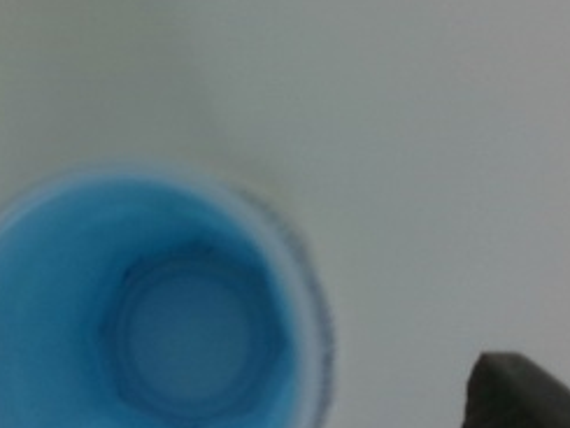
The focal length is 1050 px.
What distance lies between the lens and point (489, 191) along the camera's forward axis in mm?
259

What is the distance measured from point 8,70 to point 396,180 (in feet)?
0.341

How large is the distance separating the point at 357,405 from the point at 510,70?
0.088m

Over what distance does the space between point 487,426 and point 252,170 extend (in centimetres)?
15.5

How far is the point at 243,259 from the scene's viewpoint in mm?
258

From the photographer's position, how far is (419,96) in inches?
10.28

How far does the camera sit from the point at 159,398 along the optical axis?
255 millimetres

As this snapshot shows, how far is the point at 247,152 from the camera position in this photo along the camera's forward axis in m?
0.262

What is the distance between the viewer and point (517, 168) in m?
0.259

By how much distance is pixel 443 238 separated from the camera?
10.20 inches

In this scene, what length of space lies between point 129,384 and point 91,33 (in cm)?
9.0

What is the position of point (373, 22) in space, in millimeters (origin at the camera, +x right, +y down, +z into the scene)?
(22, -47, 263)

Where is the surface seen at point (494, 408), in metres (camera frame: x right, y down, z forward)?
(0.020, 0.019, 0.110)

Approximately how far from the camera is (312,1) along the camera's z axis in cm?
26.4

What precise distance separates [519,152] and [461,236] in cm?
2.4

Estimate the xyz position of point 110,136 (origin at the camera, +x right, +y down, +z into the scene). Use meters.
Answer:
(-0.044, -0.020, 0.265)

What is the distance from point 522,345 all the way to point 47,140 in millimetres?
125

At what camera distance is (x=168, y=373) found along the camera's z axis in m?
0.256
